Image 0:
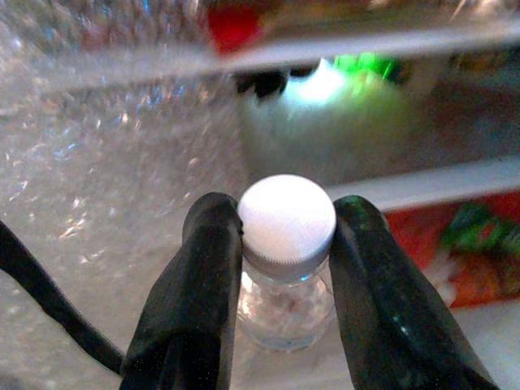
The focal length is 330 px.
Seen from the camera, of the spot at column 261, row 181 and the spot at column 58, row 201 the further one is the spot at column 58, row 201.
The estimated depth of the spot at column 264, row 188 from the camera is 3.8 inches.
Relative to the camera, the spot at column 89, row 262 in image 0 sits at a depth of 5.4 inches.
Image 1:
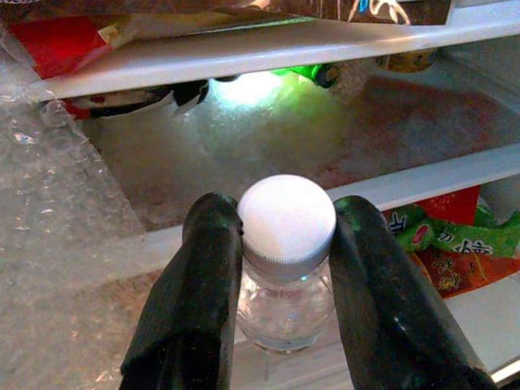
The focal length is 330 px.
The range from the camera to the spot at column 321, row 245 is 3.3 inches.
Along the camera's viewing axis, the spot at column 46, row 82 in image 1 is 4.8 inches out.
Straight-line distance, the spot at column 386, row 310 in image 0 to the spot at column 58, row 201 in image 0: 4.7 inches.
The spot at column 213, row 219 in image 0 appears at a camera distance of 3.3 inches.
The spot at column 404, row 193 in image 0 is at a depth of 12.1 inches.
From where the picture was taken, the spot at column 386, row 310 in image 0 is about 2.3 inches away.
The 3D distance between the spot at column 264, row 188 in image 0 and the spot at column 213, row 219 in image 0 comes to 0.8 inches.
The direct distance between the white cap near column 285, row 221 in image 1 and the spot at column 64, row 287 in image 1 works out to 4.9 inches.
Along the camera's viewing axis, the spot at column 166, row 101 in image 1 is 15.7 inches out.
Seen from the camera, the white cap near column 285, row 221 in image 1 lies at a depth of 3.5 inches.
